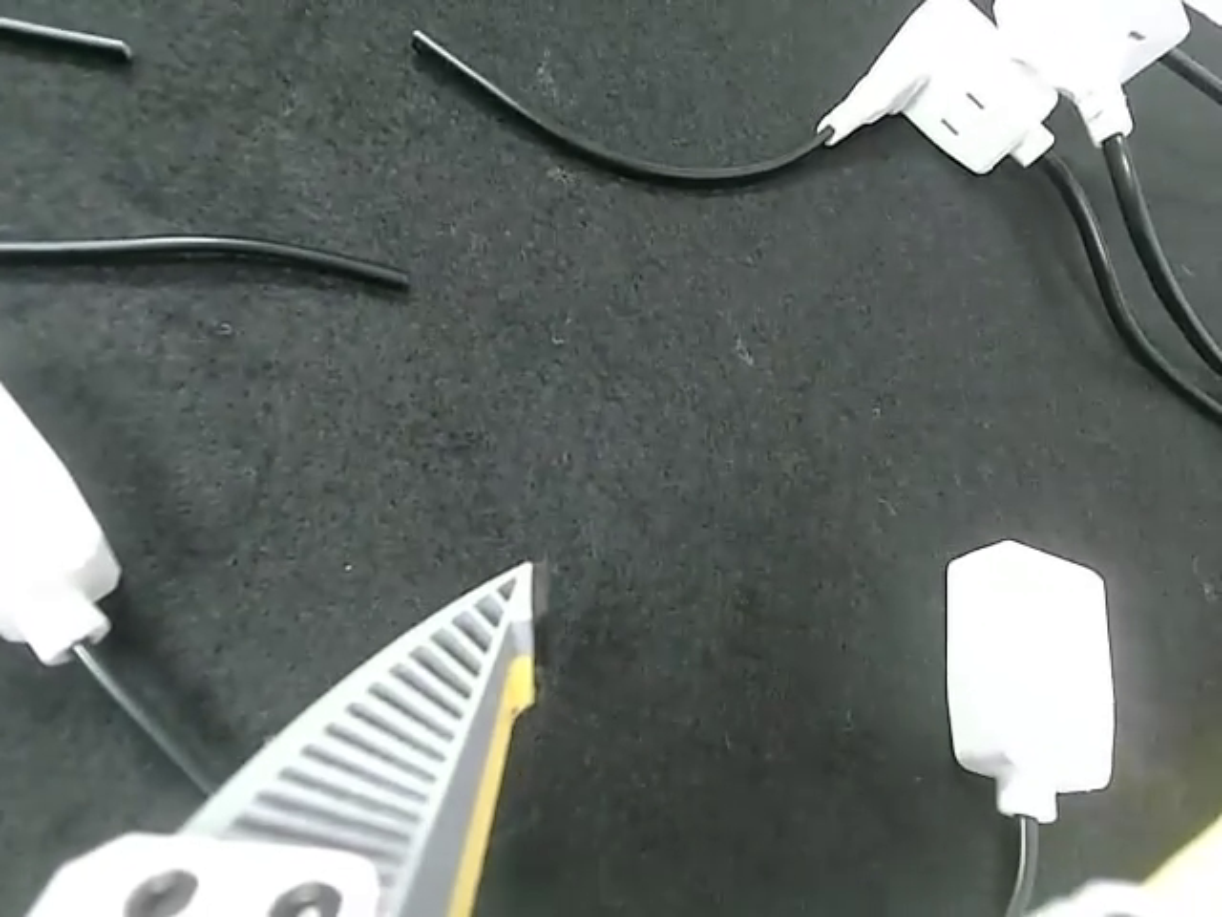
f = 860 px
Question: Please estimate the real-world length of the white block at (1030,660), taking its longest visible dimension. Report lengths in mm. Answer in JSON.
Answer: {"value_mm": 58}

